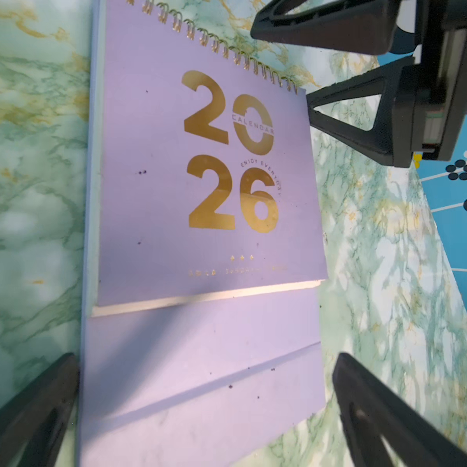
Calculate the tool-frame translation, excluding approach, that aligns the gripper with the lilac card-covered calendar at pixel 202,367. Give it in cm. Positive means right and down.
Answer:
(0.1, 2.1)
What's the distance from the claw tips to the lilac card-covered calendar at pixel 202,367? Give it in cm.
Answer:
2.5
